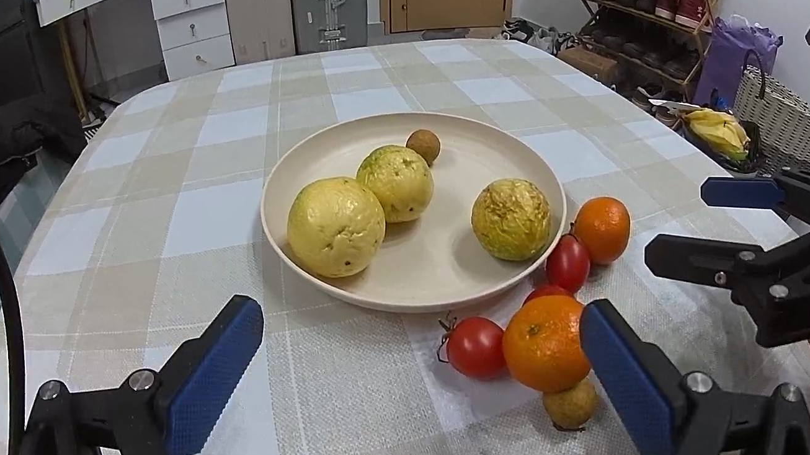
<question>In this photo, with respect to the yellow fruit located at [335, 226], does the round tomato located at [473, 341] appear left or right?</question>
<answer>Right</answer>
<question>Express, in the camera's frame, the shift needed to bring the fruit plate located at [431, 265] to the location of the yellow fruit located at [335, 226]: left/right, up/down, forward/back.</question>
<answer>Left: 5.4 cm, then up: 2.9 cm, then back: 4.0 cm</answer>
<question>Fingers open to 10 cm. Is the yellow fruit located at [335, 226] too wide for them?</question>
<answer>Nope</answer>
<question>If you start at the round tomato located at [473, 341] and move toward the fruit plate located at [431, 265] in the picture, do you go down or up?</question>
<answer>Up</answer>
